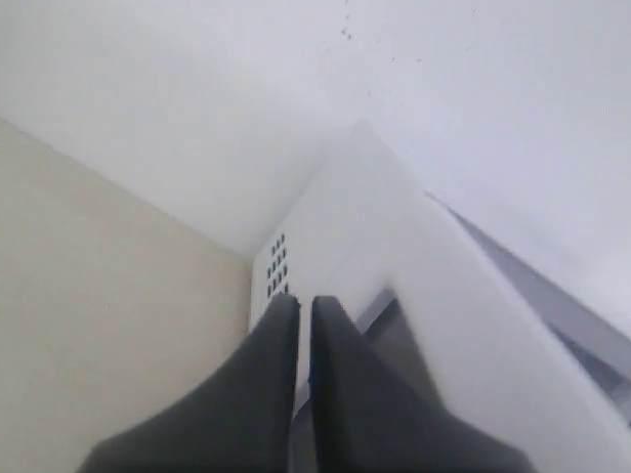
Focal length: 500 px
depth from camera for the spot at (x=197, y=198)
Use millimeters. Roughly 659 mm.
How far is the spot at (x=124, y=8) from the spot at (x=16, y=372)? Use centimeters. approx 38.8 cm
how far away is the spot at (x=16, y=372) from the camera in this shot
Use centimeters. The spot at (x=16, y=372) sits about 37.5 cm away.
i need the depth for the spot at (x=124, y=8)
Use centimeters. Its depth is about 54.6 cm.
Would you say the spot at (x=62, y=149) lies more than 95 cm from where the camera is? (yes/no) no
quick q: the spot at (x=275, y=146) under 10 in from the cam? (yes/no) no
